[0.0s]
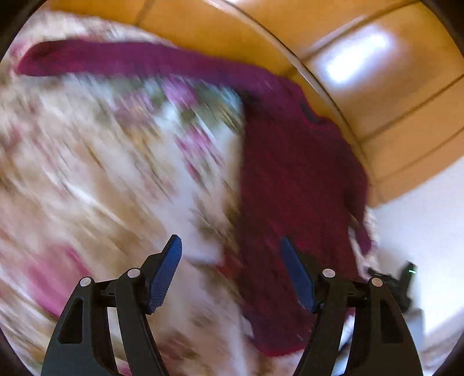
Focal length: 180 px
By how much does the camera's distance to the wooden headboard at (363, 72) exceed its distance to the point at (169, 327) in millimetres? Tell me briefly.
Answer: The gap is 229 mm.
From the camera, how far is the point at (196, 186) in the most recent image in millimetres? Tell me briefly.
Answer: About 180 mm.
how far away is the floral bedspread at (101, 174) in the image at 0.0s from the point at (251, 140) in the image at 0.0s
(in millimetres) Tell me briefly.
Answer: They're about 223 mm apart.
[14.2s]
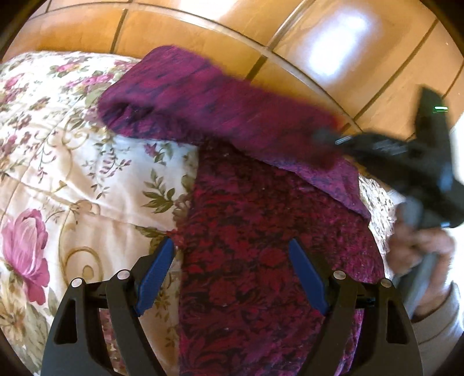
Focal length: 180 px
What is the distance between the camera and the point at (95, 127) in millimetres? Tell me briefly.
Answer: It's roughly 151 mm from the lens.
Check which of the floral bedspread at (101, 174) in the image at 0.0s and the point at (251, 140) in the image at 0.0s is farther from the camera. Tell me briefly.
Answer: The point at (251, 140) in the image at 0.0s, by depth.
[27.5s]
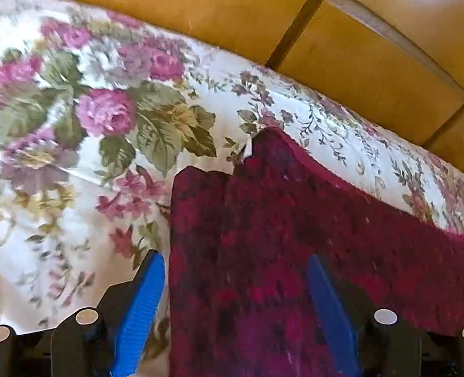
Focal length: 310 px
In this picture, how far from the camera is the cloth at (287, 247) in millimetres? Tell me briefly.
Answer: Roughly 160 mm from the viewpoint.
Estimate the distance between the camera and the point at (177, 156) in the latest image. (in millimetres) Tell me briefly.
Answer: Roughly 252 mm.
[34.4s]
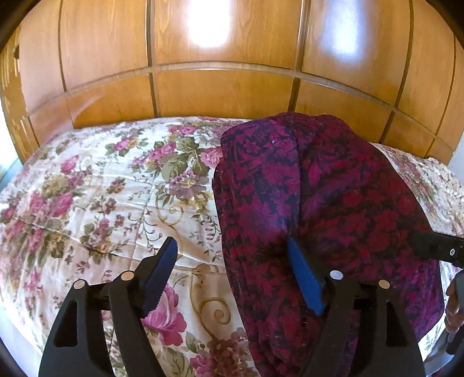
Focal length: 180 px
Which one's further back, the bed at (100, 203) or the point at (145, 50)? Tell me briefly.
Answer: The point at (145, 50) is the farther one.
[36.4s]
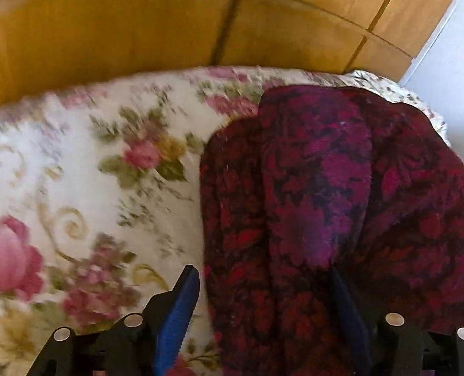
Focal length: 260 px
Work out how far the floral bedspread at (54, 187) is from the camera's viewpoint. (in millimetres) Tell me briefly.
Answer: Somewhere near 175 mm.
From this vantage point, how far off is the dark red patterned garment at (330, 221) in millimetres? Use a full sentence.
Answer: The dark red patterned garment at (330, 221) sits about 109 mm away.
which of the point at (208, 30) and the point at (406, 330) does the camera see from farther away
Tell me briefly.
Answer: The point at (208, 30) is deeper.
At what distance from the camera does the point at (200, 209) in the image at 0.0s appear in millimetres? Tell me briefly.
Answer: The depth is 171 mm.
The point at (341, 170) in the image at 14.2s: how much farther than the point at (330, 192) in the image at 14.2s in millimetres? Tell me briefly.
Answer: Estimated 71 mm.
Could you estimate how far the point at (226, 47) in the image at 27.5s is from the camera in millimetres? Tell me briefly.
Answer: 443 mm.
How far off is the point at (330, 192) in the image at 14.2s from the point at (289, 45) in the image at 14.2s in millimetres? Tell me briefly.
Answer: roughly 390 mm
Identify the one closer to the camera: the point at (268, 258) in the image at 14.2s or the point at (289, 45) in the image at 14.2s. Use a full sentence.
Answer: The point at (268, 258) in the image at 14.2s is in front.
